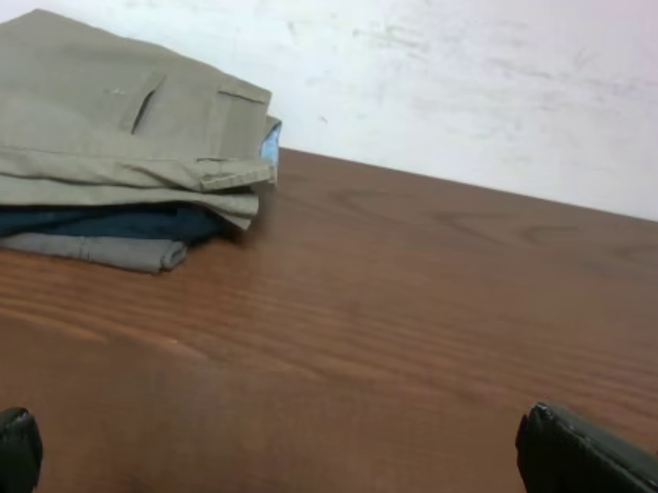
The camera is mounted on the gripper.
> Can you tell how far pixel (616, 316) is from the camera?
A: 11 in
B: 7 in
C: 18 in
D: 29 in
C: 18 in
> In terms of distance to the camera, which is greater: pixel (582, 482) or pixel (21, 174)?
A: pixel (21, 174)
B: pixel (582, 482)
A: pixel (21, 174)
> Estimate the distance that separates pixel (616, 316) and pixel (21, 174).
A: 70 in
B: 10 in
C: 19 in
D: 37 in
C: 19 in
